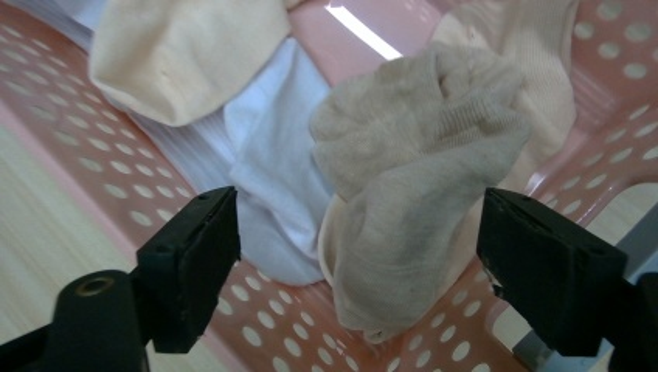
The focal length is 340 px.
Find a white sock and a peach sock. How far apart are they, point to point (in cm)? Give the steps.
White sock: pixel (267, 146), depth ≈ 15.9 cm
Peach sock: pixel (183, 50), depth ≈ 17.6 cm
Difference in the image plane ≈ 7.1 cm
Depth difference = 17.6 − 15.9 = 1.7 cm
Straight-line distance = √(difference in the image plane² + depth difference²) = √(7.1² + 1.7²) = 7.3 cm
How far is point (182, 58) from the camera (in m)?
0.18
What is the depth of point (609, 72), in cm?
16.4
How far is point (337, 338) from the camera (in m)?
0.17
